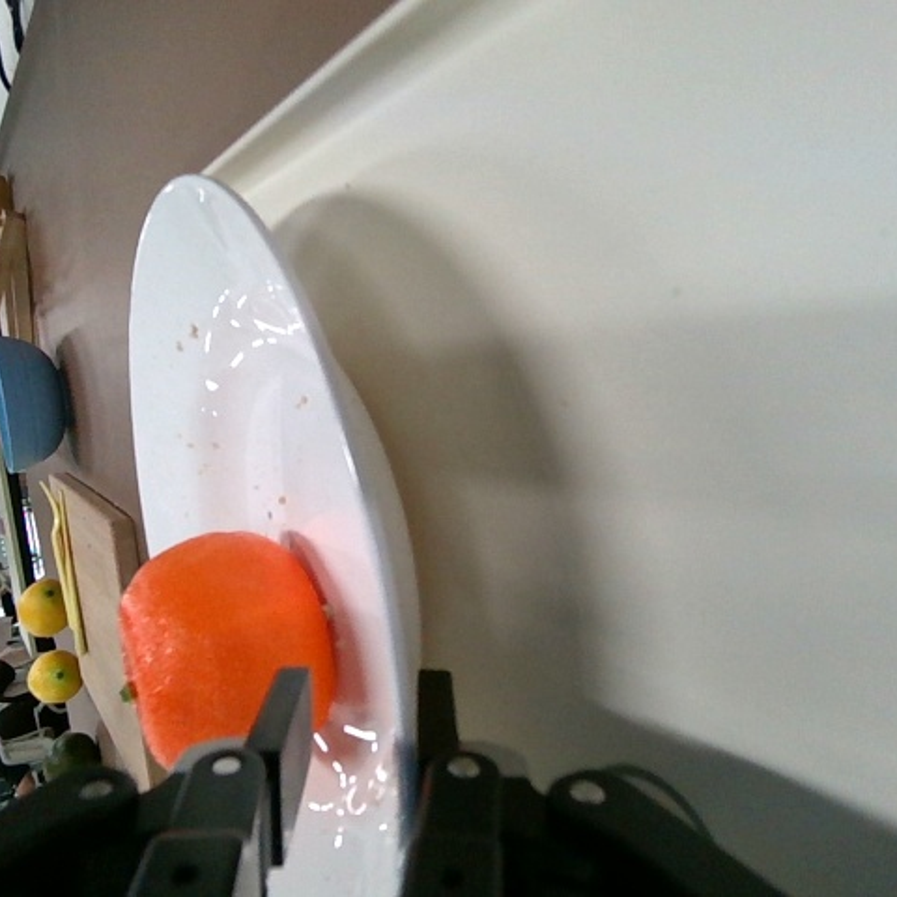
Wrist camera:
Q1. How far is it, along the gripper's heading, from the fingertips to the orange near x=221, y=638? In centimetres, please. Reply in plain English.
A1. The axial distance from the jaws to the orange near x=221, y=638 is 3.5 centimeters.

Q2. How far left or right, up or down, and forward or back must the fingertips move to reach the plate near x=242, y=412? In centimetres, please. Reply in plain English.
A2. Seen from the gripper's frame, the fingertips reach the plate near x=242, y=412 by moving 5.0 centimeters to the left, 6.2 centimeters up and 10.7 centimeters forward.

